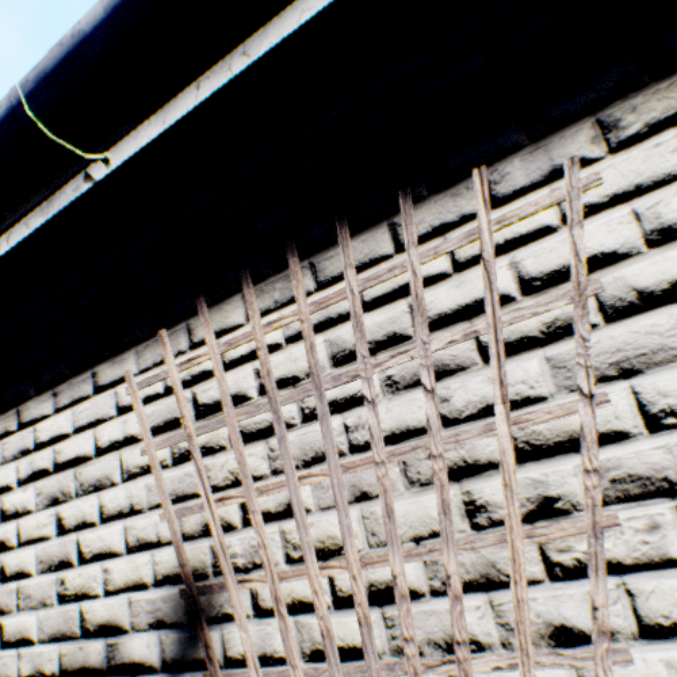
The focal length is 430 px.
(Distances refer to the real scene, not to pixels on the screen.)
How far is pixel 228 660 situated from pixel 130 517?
1.87 ft

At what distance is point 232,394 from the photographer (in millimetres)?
1339

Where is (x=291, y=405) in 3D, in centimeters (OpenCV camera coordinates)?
(-13, 19, 122)

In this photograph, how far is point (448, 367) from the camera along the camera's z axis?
1010 mm

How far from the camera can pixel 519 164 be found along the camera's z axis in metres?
1.04

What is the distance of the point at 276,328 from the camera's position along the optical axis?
1.28 metres

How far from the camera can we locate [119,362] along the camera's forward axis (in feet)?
5.41

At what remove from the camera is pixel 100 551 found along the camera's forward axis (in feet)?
4.88

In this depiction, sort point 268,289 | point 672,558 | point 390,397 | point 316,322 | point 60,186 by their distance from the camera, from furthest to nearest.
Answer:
point 60,186 > point 268,289 > point 316,322 > point 390,397 > point 672,558

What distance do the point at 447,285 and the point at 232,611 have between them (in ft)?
3.47

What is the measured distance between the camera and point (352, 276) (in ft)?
3.85

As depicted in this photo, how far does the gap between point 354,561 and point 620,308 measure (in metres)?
0.81

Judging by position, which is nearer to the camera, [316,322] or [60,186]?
[316,322]

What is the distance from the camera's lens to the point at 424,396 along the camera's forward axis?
996 millimetres

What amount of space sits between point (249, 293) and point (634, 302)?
1.00m

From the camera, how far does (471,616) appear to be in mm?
858

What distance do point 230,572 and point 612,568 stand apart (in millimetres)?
937

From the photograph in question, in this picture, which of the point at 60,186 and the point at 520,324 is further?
the point at 60,186

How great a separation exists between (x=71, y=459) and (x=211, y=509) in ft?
2.54

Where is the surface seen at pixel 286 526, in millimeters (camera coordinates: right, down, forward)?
(-139, 509, 1140)

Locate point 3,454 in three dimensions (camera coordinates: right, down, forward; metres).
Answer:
(-1.43, 0.51, 1.92)

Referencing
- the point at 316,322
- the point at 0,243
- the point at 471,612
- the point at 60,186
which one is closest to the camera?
the point at 471,612

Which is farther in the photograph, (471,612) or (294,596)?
(294,596)
